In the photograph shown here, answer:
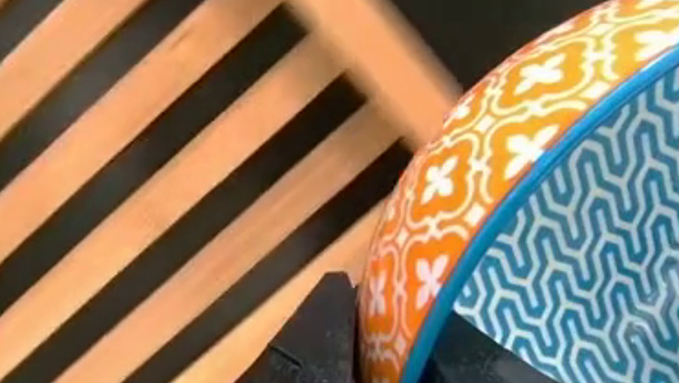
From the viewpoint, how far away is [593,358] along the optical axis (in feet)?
0.427

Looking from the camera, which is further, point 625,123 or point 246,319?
point 246,319

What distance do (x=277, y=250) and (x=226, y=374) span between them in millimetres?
45

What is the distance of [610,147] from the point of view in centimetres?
11.9

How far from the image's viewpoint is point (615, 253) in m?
0.129

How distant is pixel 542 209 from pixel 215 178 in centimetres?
10.0

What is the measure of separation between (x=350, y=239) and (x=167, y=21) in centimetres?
8.5

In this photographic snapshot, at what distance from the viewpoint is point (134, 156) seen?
0.587 ft

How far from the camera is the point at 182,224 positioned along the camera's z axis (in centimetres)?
18.4

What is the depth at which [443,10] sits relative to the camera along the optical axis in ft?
0.597

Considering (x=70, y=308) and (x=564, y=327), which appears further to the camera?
(x=70, y=308)

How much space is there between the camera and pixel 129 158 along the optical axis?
179 millimetres

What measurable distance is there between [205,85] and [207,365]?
0.090m

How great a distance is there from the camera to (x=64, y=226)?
18.1 centimetres

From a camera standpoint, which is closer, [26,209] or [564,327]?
[564,327]

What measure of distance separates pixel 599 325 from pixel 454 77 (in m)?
0.087

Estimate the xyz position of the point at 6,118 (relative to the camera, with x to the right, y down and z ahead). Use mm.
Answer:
(-99, -22, 174)

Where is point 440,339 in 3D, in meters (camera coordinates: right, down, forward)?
(0.013, 0.019, 0.077)

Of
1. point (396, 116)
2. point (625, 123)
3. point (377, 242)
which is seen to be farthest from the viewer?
point (396, 116)

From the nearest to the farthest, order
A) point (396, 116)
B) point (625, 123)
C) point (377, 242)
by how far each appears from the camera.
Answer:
point (377, 242) < point (625, 123) < point (396, 116)

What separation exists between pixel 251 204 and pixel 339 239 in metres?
0.030

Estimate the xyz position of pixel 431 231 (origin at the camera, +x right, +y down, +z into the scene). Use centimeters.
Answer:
(1.2, 0.5, 7.9)

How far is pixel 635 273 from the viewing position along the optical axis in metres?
0.130
